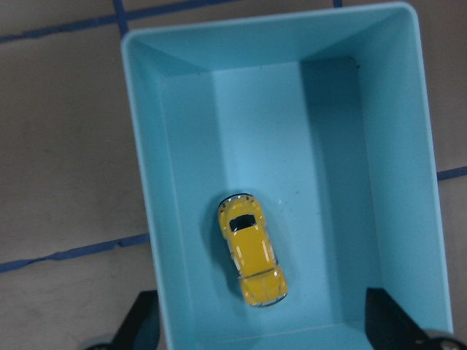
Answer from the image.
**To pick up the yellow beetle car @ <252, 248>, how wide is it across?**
Approximately 4.2cm.

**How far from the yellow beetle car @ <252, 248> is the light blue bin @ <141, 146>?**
Approximately 14.8cm.

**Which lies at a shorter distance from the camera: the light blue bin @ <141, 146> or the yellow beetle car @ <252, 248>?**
The light blue bin.

